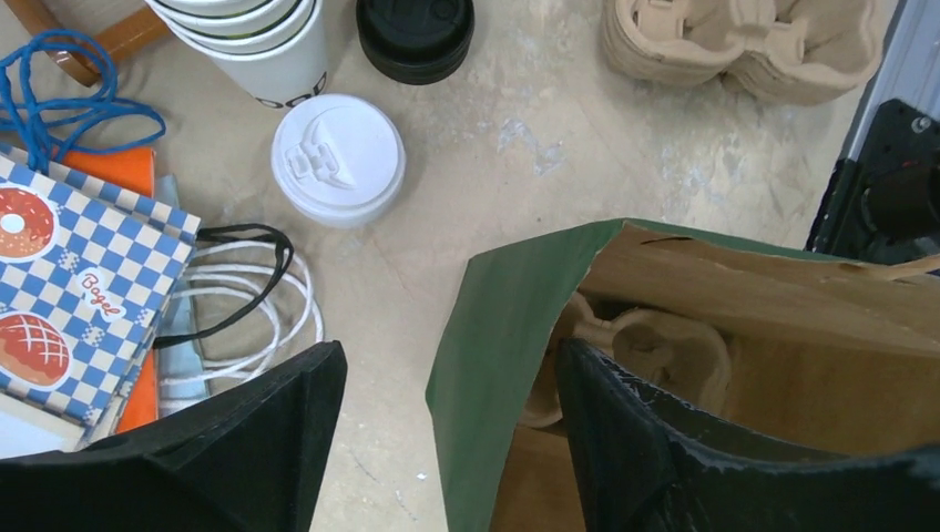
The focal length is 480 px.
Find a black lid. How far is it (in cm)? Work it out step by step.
Position in the image: (416, 32)
Opposite edges: (360, 42), (469, 42)
Apparent size = 469 - 360 = 109 px
True size ~ 8.1 cm
Distance from the camera = focal length * true size / apparent size = 480 * 8.1 / 109 = 35.7 cm
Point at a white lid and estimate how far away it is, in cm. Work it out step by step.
Position in the image: (337, 152)
Opposite edges: (283, 122), (394, 196)
Apparent size = sqrt((394 - 283)**2 + (196 - 122)**2) = 133 px
True size ~ 8.7 cm
Distance from the camera = focal length * true size / apparent size = 480 * 8.7 / 133 = 31.4 cm
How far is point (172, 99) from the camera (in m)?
0.350
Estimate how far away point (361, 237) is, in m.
0.366
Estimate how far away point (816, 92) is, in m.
0.366
